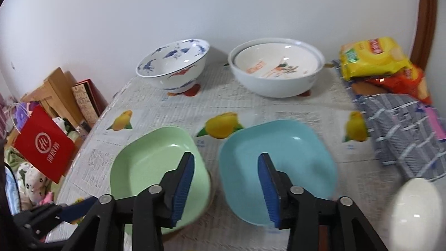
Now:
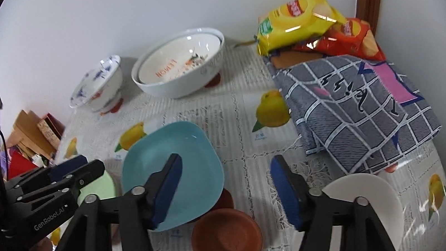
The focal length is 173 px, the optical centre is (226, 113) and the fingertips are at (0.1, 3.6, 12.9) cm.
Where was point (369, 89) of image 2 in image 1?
[422, 124]
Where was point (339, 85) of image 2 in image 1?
[405, 117]
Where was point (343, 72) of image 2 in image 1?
[407, 108]
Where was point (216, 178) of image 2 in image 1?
[332, 179]
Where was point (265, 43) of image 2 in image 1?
[350, 70]
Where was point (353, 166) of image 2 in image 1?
[419, 172]
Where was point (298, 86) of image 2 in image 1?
[383, 112]
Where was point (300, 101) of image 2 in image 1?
[385, 123]
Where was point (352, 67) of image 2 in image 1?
[412, 105]
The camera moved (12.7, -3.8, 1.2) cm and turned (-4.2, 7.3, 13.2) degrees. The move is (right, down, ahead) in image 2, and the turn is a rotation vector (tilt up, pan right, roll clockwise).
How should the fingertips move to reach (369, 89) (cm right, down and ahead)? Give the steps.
Match in image 1: (422, 124)
Lens distortion: too large to triangulate
Depth by eye ≈ 19.6 cm
Right of the camera ≈ 22.1 cm
Down from the camera ≈ -3.7 cm
Offset = (right, down, depth) - fingertips = (22.1, -3.7, 19.6) - (0.1, 3.6, 12.9) = (22.0, -7.3, 6.7) cm
Would the fingertips close on that exact spot? no
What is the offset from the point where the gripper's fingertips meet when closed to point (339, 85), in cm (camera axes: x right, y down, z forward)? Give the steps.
Match in image 1: (405, 117)
Lens distortion: too large to triangulate
Depth by eye ≈ 20.8 cm
Right of the camera ≈ 16.4 cm
Down from the camera ≈ -4.0 cm
Offset = (right, down, depth) - fingertips = (16.4, -4.0, 20.8) - (0.1, 3.6, 12.9) = (16.3, -7.6, 7.9) cm
Would the fingertips close on that exact spot? no
